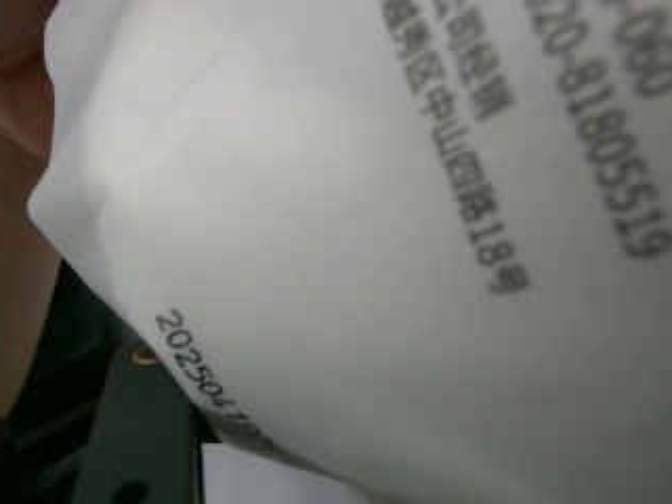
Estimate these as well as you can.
Report the depth value at pixel (271, 101). (Unit: mm)
Answer: 53 mm
Pixel (435, 99) from pixel (624, 82), distance (mm)?
Answer: 16 mm
Tell me the distance from the viewpoint to pixel (97, 360). (Unit: mm)
Answer: 290 mm
Quick one: depth of pixel (211, 85) (mm)?
Answer: 57 mm
I want to know how far pixel (624, 82) is from the camera. (Unit: mm)
Answer: 40 mm
Is it the case that pixel (517, 55) lies farther from the camera than pixel (204, 410)?
Answer: nope
